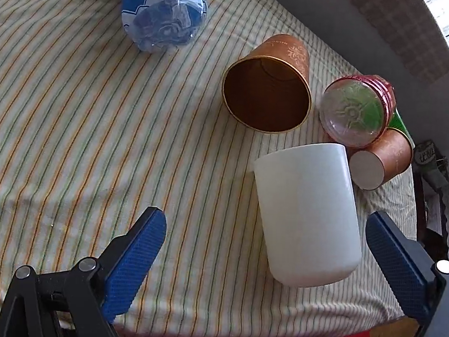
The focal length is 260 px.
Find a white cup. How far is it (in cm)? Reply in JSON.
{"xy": [305, 190], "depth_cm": 15.7}
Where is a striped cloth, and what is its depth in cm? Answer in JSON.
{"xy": [58, 131], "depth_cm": 12.1}
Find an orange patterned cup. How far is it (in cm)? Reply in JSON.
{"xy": [265, 87], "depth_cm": 24.7}
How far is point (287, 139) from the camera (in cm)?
25.4
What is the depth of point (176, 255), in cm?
14.6
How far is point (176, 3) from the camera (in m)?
0.142
